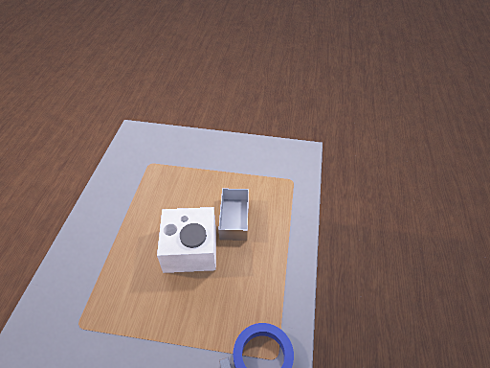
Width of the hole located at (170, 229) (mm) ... 29
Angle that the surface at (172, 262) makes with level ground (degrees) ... 90
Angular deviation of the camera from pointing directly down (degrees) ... 40
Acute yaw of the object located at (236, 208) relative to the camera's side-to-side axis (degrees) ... 88
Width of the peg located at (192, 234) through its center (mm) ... 54
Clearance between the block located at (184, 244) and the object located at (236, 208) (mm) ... 8
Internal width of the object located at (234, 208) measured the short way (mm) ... 59
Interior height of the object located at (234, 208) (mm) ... 40
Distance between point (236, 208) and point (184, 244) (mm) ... 193
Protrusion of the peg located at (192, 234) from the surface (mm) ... 9
